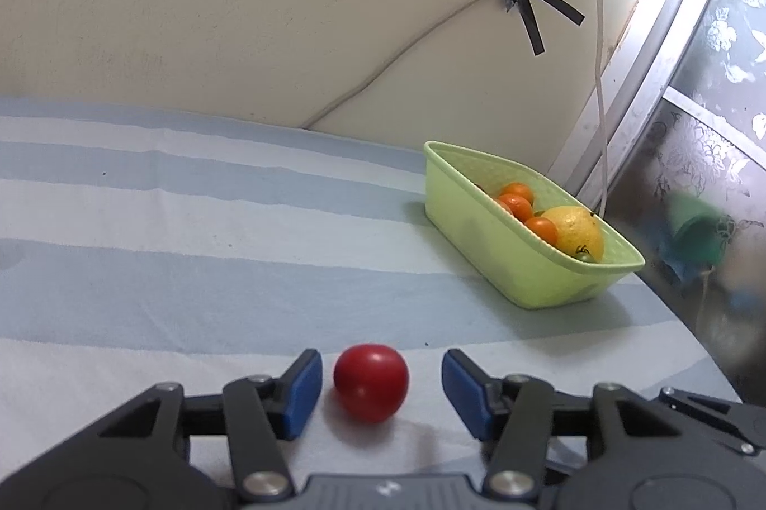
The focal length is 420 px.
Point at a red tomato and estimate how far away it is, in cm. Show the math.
Position in the image: (370, 373)
Edge pixels: (334, 383), (408, 383)
Span in pixels = 408 - 334 = 74 px
Actual span: about 2.6 cm
Depth = focal length * actual span / span in pixels = 420 * 2.6 / 74 = 14.8 cm
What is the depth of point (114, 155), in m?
0.232
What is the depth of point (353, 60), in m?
0.400
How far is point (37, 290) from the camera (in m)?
0.128
